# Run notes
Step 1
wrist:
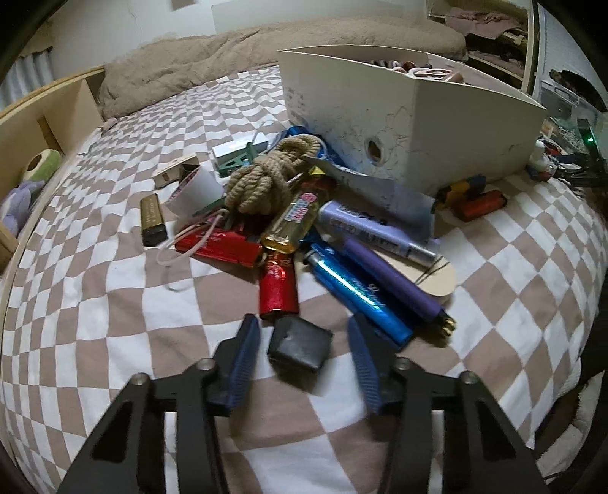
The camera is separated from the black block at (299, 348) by 9.7 centimeters.
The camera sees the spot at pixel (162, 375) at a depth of 10.3 centimeters.
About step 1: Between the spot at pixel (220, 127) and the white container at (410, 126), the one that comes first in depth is the white container at (410, 126).
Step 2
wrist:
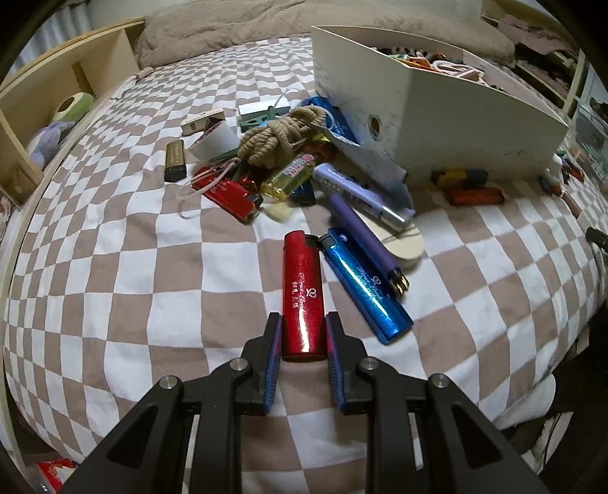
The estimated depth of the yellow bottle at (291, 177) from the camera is 16.3 centimeters.
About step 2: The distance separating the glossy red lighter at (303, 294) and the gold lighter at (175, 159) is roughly 19.6 centimeters.
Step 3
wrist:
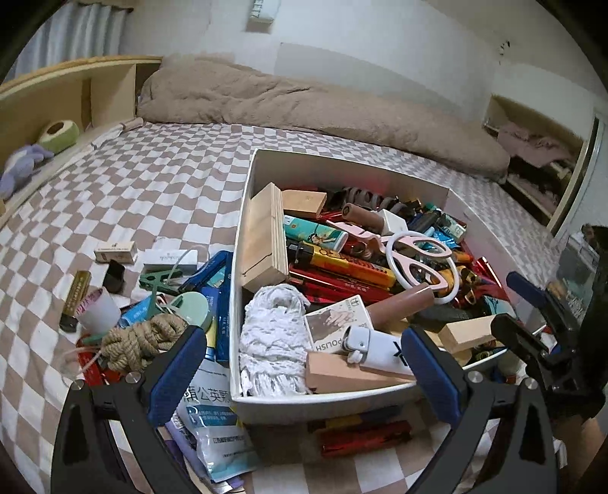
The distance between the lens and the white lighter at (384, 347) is 11.3 centimeters.
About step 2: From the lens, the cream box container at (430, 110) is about 11.8 centimeters away.
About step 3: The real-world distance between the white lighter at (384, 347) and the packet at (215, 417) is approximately 11.3 centimeters.
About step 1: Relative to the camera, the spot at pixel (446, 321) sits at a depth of 10.1 centimeters.
